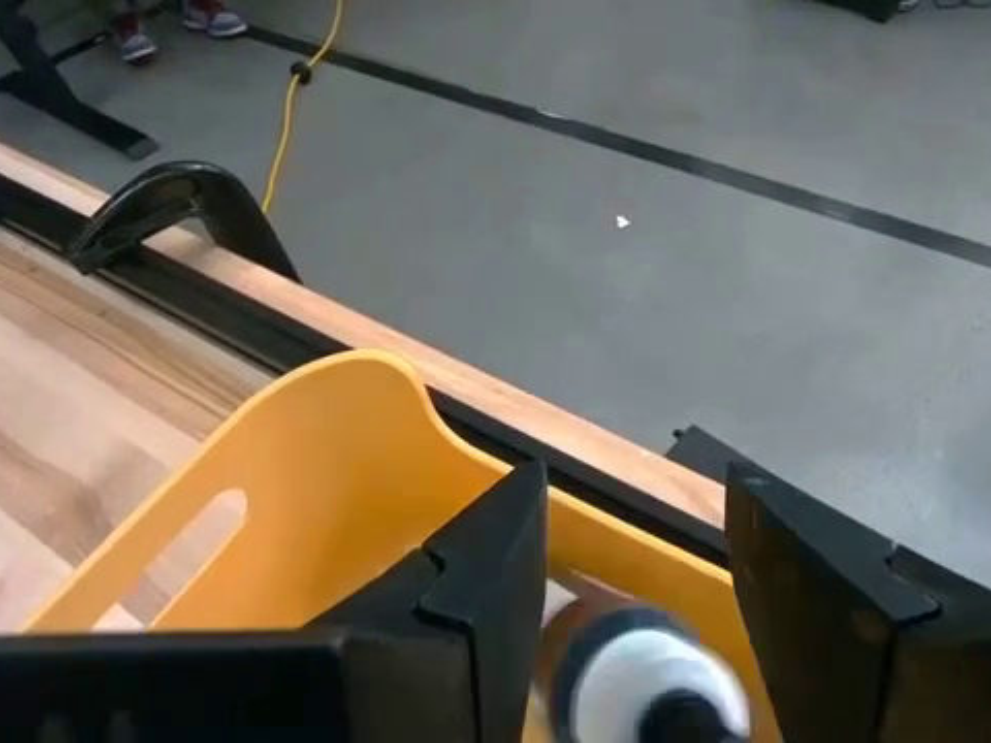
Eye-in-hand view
[request] Please report the distance between the fingertips and the yellow bin at 354,471. Answer in mm. Tell me briefly.
[reply] Around 116 mm to the yellow bin at 354,471.
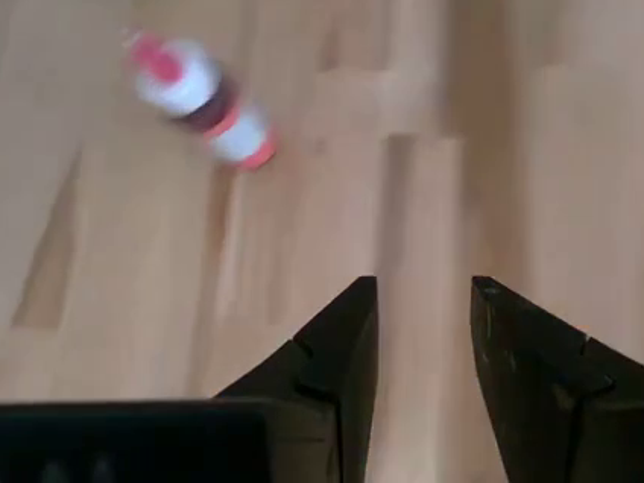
[request] Please report the distance between the fingertips and the tiny white-capped bottle at 186,85. Answer in mm. Tell me briefly.
[reply] Around 149 mm to the tiny white-capped bottle at 186,85.
